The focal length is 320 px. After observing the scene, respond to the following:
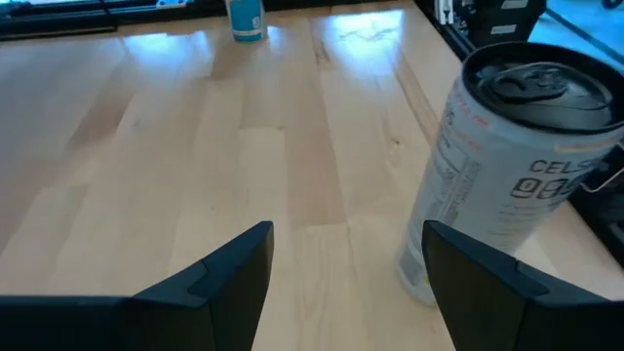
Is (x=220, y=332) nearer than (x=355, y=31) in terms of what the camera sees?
Yes

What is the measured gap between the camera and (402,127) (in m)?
0.328

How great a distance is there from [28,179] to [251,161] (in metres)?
0.216

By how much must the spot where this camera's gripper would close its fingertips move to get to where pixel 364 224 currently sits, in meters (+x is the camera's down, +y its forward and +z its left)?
(0.018, 0.144, -0.029)

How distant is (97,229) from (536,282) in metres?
0.302

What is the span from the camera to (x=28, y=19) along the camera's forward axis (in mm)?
514

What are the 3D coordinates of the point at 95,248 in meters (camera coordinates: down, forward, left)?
(0.055, 0.250, 0.176)

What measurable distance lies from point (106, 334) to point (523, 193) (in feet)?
0.409

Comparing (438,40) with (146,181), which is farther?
(438,40)

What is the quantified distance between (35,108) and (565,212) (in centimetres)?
56.9

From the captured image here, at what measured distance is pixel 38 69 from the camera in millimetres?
441

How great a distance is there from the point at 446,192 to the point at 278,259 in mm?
143

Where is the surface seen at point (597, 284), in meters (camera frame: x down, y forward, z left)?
(0.073, 0.216, -0.195)

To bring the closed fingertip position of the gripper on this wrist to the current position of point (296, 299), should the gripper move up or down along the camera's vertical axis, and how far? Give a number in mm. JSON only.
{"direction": "down", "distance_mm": 64}

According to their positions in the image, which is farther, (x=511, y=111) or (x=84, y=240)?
(x=84, y=240)

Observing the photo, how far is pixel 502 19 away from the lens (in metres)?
0.569

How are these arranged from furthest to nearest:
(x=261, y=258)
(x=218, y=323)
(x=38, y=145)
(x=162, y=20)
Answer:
(x=162, y=20) > (x=38, y=145) > (x=261, y=258) > (x=218, y=323)

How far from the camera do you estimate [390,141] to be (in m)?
0.314

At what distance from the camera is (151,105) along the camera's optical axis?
0.372m

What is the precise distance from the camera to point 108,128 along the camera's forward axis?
34.9cm

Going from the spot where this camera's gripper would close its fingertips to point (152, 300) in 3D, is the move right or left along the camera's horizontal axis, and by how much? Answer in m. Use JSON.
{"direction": "left", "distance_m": 0.032}

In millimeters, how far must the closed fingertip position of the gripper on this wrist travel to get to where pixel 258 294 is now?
36

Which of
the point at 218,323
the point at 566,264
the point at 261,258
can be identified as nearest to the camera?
the point at 218,323

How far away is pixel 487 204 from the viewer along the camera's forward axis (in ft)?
0.401

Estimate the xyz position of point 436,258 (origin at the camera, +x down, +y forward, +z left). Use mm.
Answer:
(23, 92, -36)

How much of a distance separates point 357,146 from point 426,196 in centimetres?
16.4

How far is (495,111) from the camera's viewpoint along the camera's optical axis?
0.101m
